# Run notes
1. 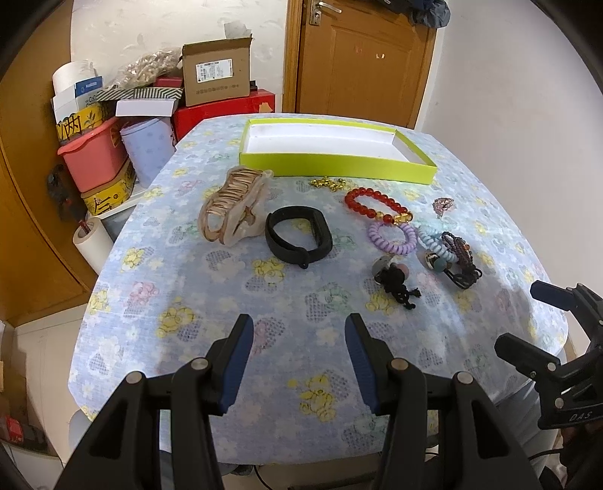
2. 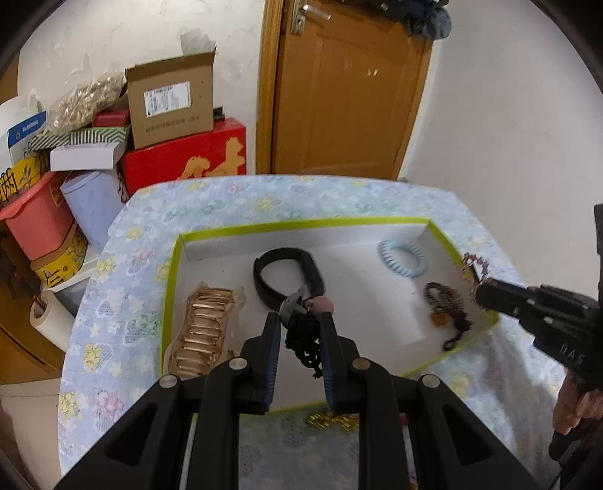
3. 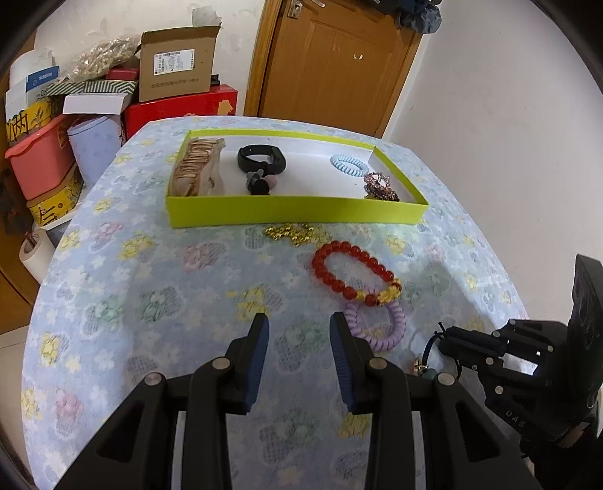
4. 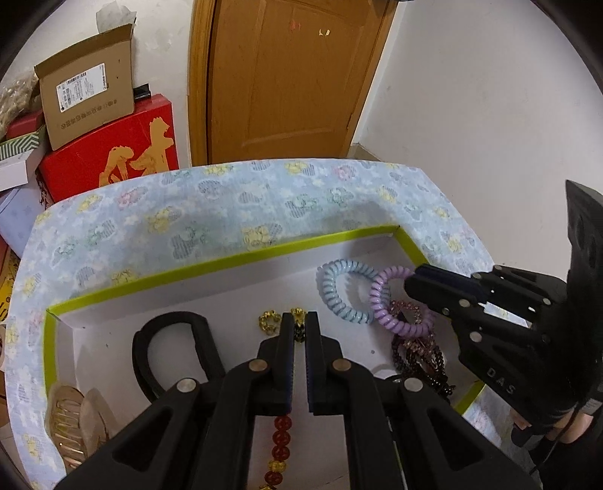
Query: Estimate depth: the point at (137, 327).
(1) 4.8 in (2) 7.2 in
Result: 1
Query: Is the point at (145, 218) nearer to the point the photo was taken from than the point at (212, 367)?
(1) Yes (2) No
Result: 2
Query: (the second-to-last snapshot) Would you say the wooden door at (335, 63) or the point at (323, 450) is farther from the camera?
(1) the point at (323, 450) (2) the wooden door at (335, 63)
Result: 2
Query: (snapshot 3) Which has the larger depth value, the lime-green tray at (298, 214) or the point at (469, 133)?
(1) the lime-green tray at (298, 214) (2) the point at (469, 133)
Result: 2
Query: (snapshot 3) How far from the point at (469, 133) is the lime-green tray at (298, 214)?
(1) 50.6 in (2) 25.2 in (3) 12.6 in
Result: 1
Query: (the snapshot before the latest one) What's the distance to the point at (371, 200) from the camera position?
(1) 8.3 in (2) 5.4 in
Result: 1
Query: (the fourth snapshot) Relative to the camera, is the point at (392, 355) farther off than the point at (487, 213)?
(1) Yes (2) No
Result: 2
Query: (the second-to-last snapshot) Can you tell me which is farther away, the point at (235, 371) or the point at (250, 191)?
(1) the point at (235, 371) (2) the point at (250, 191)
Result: 2
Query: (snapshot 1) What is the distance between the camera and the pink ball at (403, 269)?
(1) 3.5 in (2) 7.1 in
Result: 2
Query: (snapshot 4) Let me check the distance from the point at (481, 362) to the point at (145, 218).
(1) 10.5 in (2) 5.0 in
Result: 1
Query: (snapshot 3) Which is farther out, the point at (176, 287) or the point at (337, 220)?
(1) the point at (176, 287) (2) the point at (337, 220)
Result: 2
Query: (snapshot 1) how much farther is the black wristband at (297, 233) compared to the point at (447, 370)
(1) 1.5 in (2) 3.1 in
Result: 2
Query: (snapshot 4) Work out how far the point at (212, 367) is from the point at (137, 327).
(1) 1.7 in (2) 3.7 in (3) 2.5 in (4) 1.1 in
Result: 3
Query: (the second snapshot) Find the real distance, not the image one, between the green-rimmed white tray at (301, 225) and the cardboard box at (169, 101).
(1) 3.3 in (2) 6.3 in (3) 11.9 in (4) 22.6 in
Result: 4
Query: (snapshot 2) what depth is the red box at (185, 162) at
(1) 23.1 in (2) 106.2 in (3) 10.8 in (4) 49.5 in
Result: 1
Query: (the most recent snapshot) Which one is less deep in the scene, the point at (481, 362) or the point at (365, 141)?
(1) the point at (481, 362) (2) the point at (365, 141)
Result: 1
